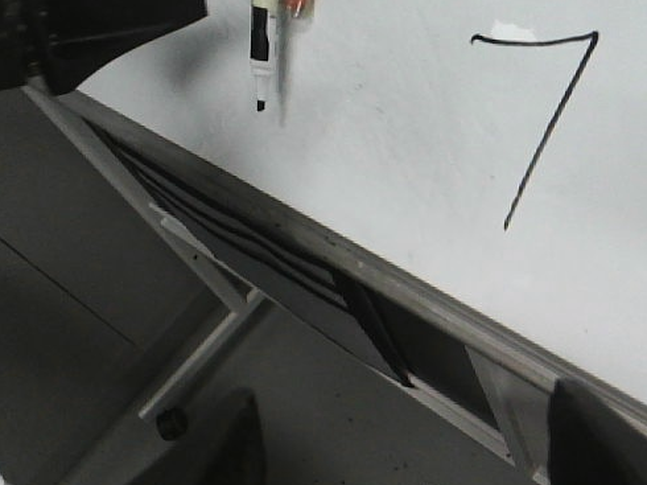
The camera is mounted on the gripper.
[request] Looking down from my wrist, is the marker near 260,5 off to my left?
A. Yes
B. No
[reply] A
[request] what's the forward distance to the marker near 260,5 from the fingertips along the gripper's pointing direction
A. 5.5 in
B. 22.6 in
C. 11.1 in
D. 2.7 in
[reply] C
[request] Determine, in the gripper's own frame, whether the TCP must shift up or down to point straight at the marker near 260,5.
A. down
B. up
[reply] B
